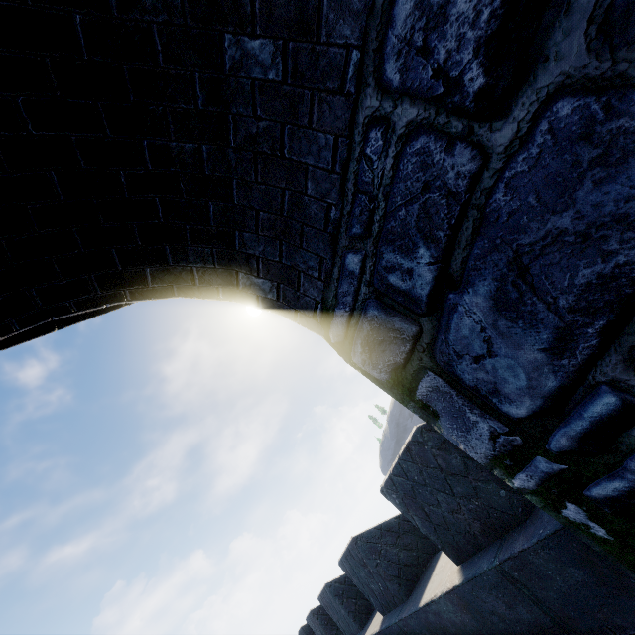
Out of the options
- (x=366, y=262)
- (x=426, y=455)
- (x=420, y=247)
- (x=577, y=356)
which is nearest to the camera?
(x=577, y=356)

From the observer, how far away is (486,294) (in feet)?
4.57

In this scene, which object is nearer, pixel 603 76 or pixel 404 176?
pixel 603 76

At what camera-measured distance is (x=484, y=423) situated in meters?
1.67

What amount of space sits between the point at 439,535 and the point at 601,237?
10.6 feet

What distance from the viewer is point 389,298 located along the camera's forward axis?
5.81 feet

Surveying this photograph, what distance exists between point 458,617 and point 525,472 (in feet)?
8.16

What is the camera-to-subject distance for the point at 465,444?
5.99ft

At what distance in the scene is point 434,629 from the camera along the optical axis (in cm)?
344

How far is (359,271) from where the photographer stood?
1842 millimetres

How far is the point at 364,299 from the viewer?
1.90m

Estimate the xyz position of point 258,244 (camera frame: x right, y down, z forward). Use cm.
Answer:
(-41, -51, 220)

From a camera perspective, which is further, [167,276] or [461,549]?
[461,549]

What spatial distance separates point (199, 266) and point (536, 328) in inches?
83.7

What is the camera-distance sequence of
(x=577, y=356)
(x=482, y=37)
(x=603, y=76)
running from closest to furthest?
(x=603, y=76), (x=482, y=37), (x=577, y=356)

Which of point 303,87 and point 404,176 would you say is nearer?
point 404,176

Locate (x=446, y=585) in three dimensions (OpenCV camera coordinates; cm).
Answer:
(126, 261, 308)

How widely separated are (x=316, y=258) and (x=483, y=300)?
1.02 metres

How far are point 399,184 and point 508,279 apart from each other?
0.63m

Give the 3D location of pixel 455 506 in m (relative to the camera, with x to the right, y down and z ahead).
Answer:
(1.23, 1.68, 2.82)

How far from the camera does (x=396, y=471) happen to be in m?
3.23

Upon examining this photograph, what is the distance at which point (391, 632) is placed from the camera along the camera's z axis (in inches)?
170

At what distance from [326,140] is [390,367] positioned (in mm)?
1335
